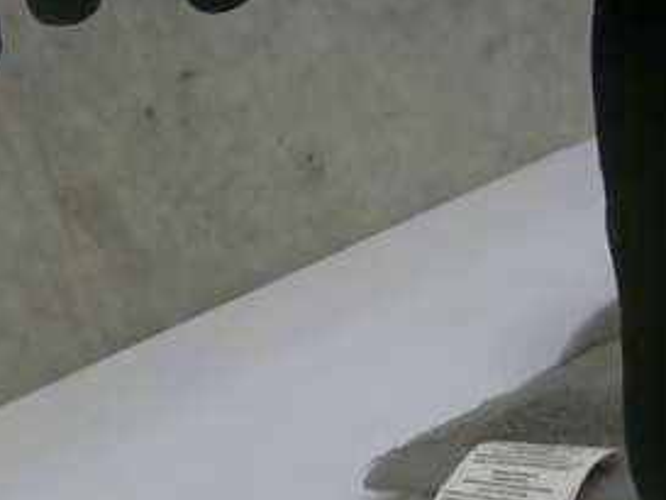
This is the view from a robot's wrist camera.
Depth estimate for pixel [223, 281], please. (in millimetres) Answer: 735 millimeters
farther from camera: pixel [276, 164] or pixel [174, 442]? Answer: pixel [276, 164]
Depth-wise, pixel [437, 335] or pixel [515, 8]: which comes first? Answer: pixel [437, 335]
